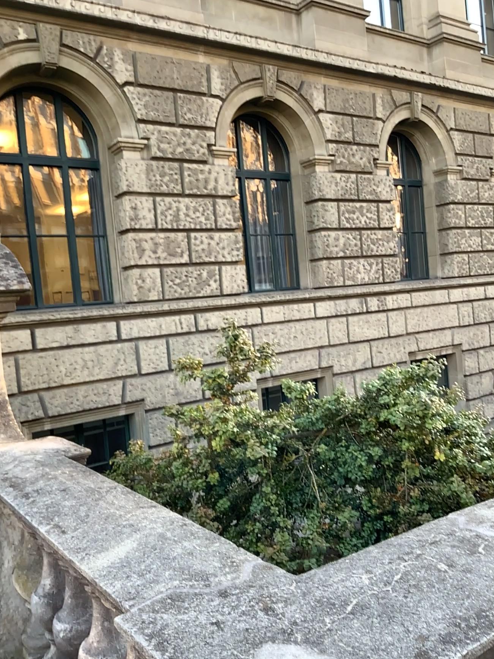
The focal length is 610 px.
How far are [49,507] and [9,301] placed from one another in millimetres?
1806

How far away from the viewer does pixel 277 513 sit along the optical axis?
2.91 m

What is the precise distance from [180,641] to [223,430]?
155 cm

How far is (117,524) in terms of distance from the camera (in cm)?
171

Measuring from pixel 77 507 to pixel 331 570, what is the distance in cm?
89

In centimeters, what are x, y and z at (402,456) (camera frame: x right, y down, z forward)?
(74, 60, 289)

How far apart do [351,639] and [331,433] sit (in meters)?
2.31

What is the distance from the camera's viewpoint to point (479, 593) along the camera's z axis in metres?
1.22

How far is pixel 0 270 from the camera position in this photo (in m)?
3.44

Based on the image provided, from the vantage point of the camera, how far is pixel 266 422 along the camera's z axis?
2776 mm

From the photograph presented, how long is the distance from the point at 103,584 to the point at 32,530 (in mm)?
745

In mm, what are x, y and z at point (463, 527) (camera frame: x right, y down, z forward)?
(531, 487, 1507)

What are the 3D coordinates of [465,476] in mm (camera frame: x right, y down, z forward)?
(1028, 689, 2879)

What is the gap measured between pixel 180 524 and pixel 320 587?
1.79 feet

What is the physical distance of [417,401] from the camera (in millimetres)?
2589

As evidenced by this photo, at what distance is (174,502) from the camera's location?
3.07m

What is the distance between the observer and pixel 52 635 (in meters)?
2.21

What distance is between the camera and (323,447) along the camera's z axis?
310cm
